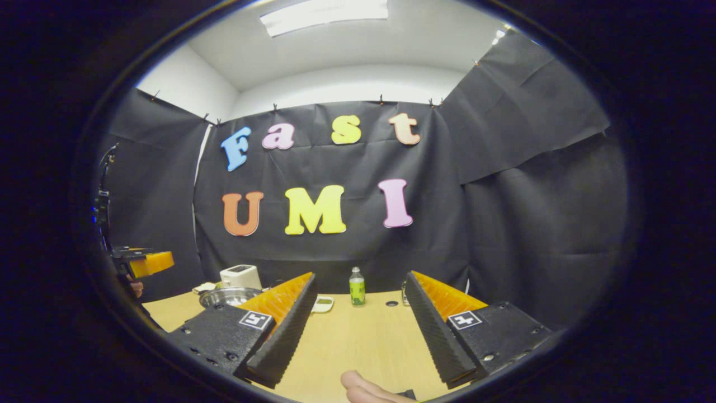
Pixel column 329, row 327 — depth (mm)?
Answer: 500 mm
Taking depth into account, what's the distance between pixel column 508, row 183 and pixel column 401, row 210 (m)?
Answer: 0.613 m
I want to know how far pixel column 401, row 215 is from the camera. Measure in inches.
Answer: 39.8 in
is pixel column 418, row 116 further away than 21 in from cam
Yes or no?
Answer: yes
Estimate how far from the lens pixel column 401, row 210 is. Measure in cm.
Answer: 101.5 cm
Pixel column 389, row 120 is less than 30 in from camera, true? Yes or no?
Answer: no
